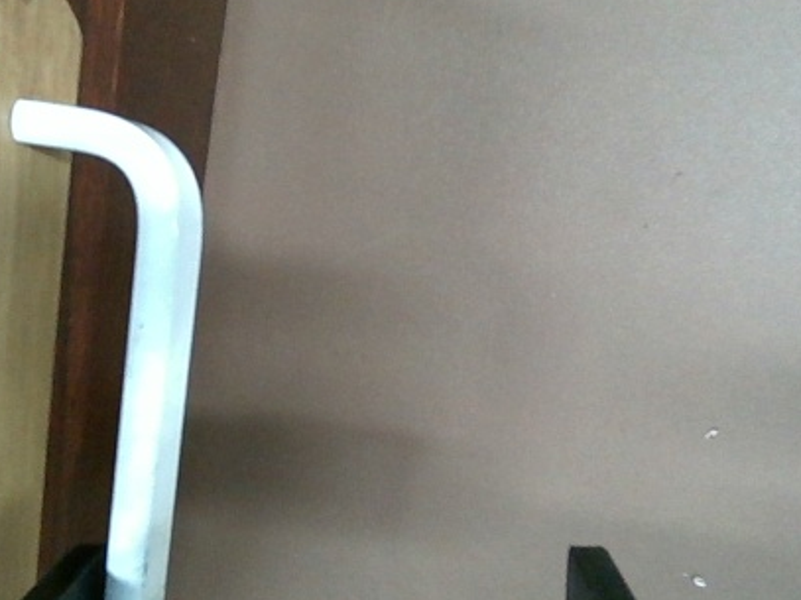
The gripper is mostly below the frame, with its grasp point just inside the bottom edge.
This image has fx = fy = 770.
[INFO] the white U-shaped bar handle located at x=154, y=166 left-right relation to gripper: Left.
